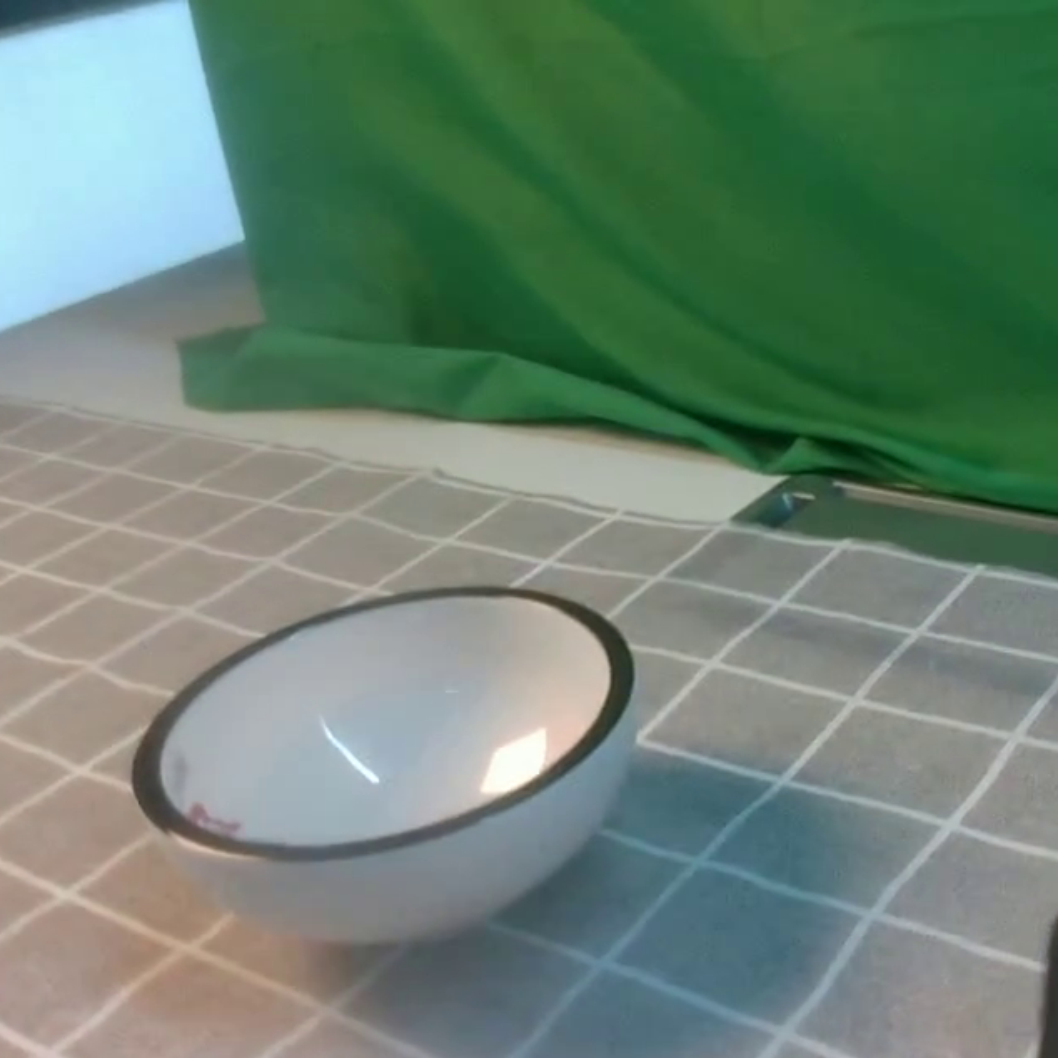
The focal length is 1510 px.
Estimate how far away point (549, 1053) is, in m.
0.313
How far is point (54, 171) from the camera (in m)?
0.939
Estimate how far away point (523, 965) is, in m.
0.338
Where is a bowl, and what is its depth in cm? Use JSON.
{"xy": [381, 765], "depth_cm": 36.9}
